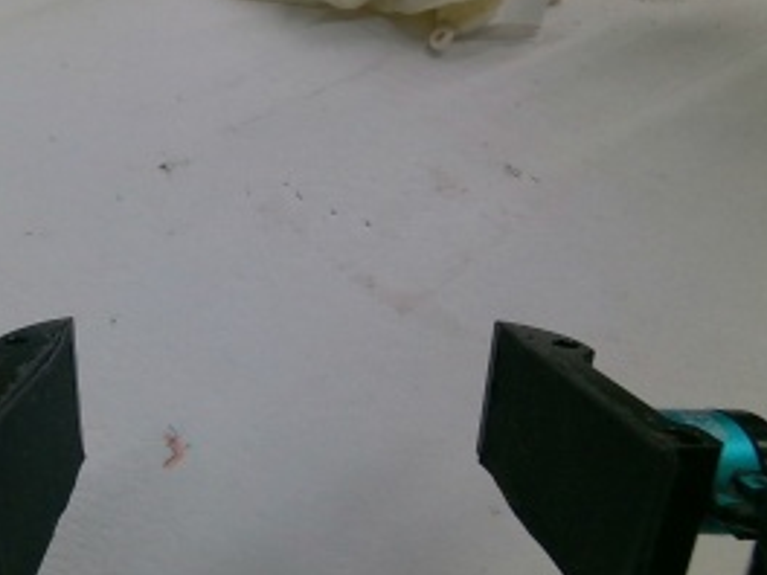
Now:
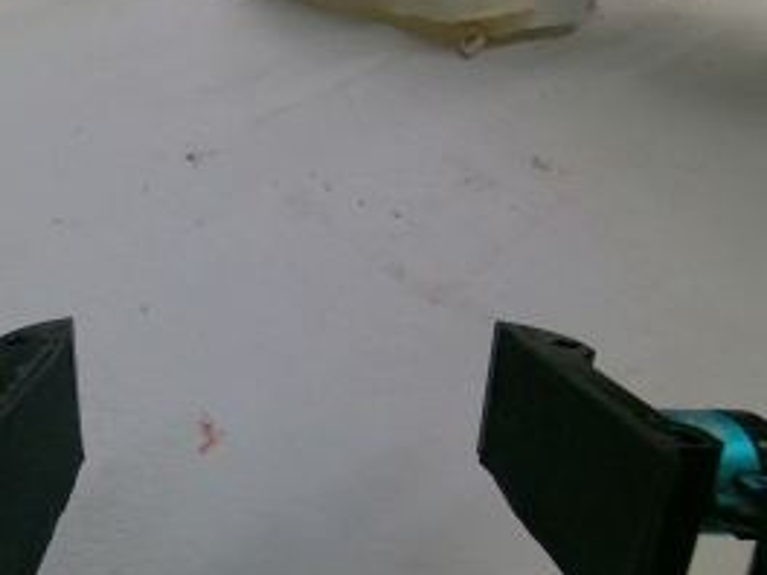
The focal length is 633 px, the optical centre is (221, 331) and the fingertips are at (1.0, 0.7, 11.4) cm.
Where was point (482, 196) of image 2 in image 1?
[453, 204]
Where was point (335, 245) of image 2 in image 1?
[306, 255]
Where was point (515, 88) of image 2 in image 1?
[489, 94]
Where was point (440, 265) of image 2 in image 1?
[410, 275]
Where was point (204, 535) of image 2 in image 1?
[167, 551]
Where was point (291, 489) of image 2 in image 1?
[256, 503]
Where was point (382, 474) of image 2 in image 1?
[346, 487]
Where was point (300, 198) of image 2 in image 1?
[272, 208]
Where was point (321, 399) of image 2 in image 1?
[288, 411]
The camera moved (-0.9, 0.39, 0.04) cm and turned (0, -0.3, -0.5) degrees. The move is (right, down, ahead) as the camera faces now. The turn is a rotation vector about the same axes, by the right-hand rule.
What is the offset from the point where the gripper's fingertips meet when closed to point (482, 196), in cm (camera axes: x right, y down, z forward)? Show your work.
In image 1: (453, 204)
Lens distortion: small
Corrected for the turn = (453, 204) rotated by (0, 0.3, 0.5) degrees = (458, 206)
Disparity in x = 458 - 482 = -24 px
Pixels from centre = 458 - 221 = 237 px
Depth = (focal length · move right - pixels from centre · move ahead) / disparity = (633 · (-0.9) - 237 · 0.04) / (-24) = (-569.7 - 9.48) / (-24) = -579.18 / (-24) = 24.1 cm
Right of the camera = (x - centre x) · depth / focal length = (482 - 221) · 24.1 / 633 = 9.9 cm
Down from the camera = (y - centre y) · depth / focal length = (196 - 331) · 24.1 / 633 = -5.1 cm
From the fingertips = (right, down, depth) - fingertips = (9.9, -5.1, 24.1) - (1.0, 0.7, 11.4) = (8.9, -5.8, 12.7) cm
If I closed now, would that point be between the fingertips? no
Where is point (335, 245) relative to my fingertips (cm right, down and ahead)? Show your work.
In image 1: (306, 255)
Lens distortion: small
Corrected for the turn = (306, 255) rotated by (0, 0.3, 0.5) degrees = (310, 256)
Disparity in x = 310 - 335 = -25 px
Pixels from centre = 310 - 221 = 89 px
Depth = (focal length · move right - pixels from centre · move ahead) / disparity = (633 · (-0.9) - 89 · 0.04) / (-25) = (-569.7 - 3.56) / (-25) = -573.26 / (-25) = 22.9 cm
Right of the camera = (x - centre x) · depth / focal length = (335 - 221) · 22.9 / 633 = 4.1 cm
Down from the camera = (y - centre y) · depth / focal length = (245 - 331) · 22.9 / 633 = -3.1 cm
From the fingertips = (right, down, depth) - fingertips = (4.1, -3.1, 22.9) - (1.0, 0.7, 11.4) = (3.1, -3.8, 11.5) cm
If I closed now, would that point be between the fingertips? no
